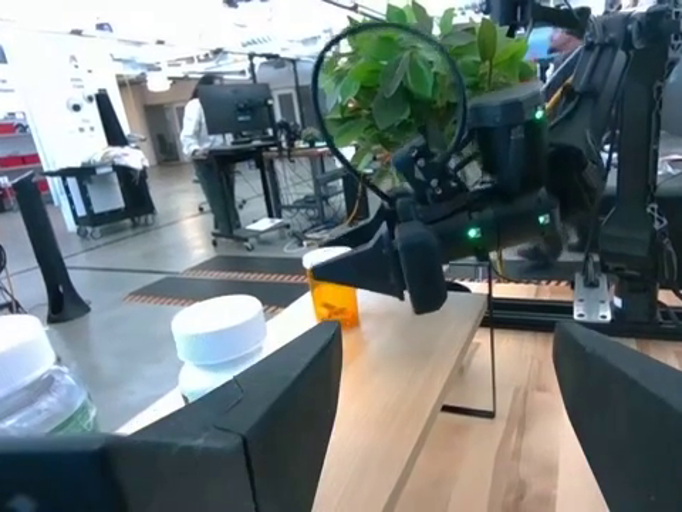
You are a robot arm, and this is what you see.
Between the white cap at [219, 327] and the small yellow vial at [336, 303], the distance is 8.3 inches.
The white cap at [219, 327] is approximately 1.6 inches in width.
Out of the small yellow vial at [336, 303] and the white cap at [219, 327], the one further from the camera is the small yellow vial.
